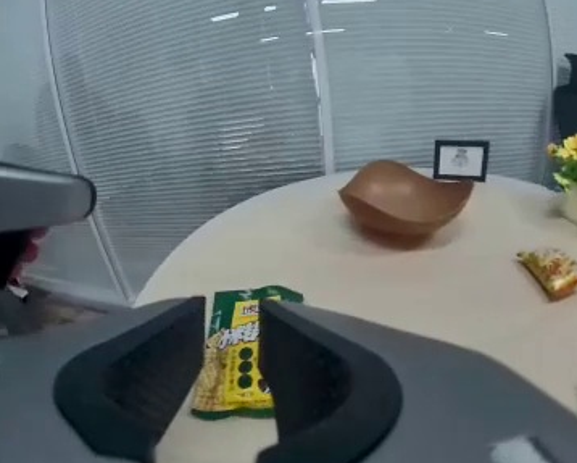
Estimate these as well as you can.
Guess how far the spot at [344, 197] is from the lens. [centimeters] A rough figure will do.
Looks like 43 cm.
Tell which is farther away: the spot at [313, 321] or the spot at [300, 158].
The spot at [300, 158] is the farther one.
What distance separates the spot at [257, 102] from the camera in centimeters? A rough figure will do.
Around 75 cm.
I want to know how far the spot at [429, 110] is from the camera. [centimeters] A rough figure will do.
Estimated at 78 cm.
Checking: how far is the spot at [168, 216] from my camera right now in centimeters? A rough figure will do.
Close to 97 cm.
What's the z-distance of the spot at [91, 113] from the camera in centimeters? A rough figure will do.
I'd say 72 cm.
How far apart, point to point, are the spot at [257, 102] and the spot at [429, 110] in centimeters? A rough figure will do.
That's roughly 62 cm.
Kindly provide the distance between the spot at [168, 216] and the spot at [300, 158]. [centimeters] A rough figure will do.
Just about 61 cm.
